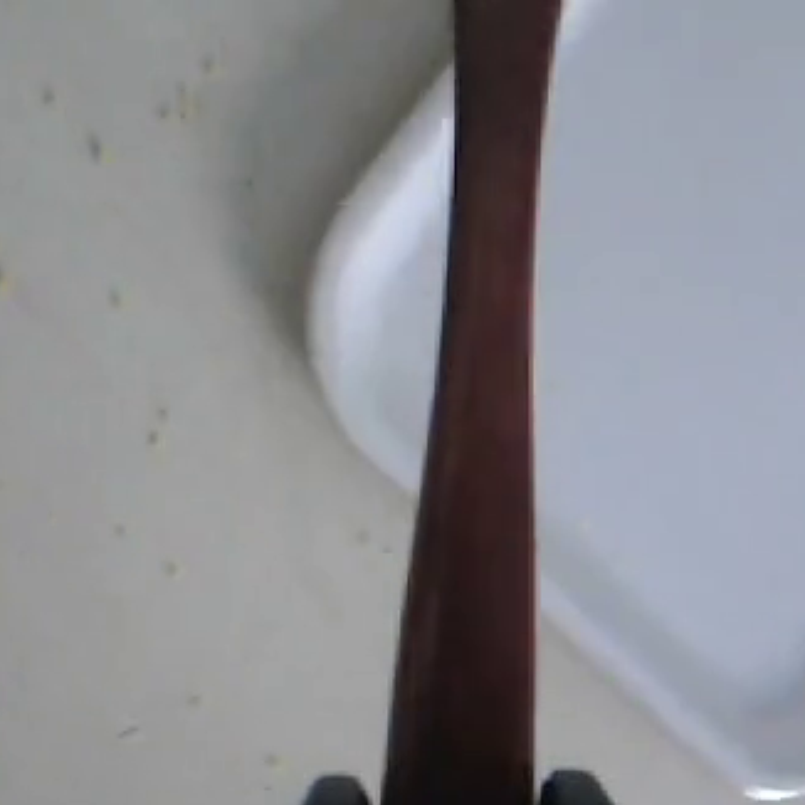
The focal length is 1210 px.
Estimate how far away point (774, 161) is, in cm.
27.5
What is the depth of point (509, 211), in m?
0.115
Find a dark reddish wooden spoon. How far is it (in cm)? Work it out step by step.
Location: (458, 759)
Opposite edges: (414, 542), (535, 548)
Size in the image = √((535 − 414)² + (548 − 542)²) = 121 px
Real size ≈ 1.1 cm
Distance = focal length × real size ÷ size in the image = 1210 × 1.1 ÷ 121 = 11.0 cm
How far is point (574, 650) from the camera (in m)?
0.285
